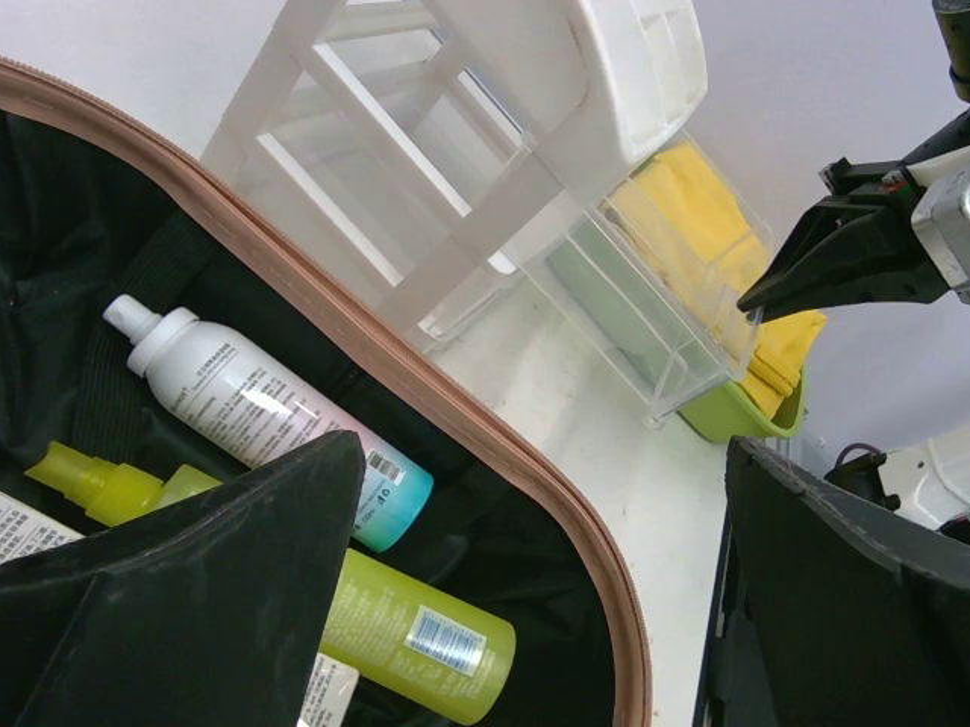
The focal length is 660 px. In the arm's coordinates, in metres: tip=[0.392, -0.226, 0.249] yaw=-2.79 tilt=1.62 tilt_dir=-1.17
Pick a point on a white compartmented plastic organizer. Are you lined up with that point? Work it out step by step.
White compartmented plastic organizer: at (534, 99)
Where the gripper would land if it went straight down: (181, 685)
Error right in the image ≈ -0.001 m
Error up in the image ≈ 0.205 m
Image right, in the arm's axes = (cos(yaw), sin(yaw)) = (cos(-2.79), sin(-2.79)) = (-0.939, -0.344)
Image up, in the arm's axes = (-sin(yaw), cos(yaw)) = (0.344, -0.939)
Move = error right × image right + error up × image up = -0.001 × (-0.939, -0.344) + 0.205 × (0.344, -0.939) = (0.071, -0.192) m
Target = tip + move = (0.392, -0.226) + (0.071, -0.192) = (0.463, -0.418) m
Distance to move = √(0.071² + (-0.192)²) = 0.205 m
Lined up (within 0.02 m)? 0.205 ≥ 0.02, so no
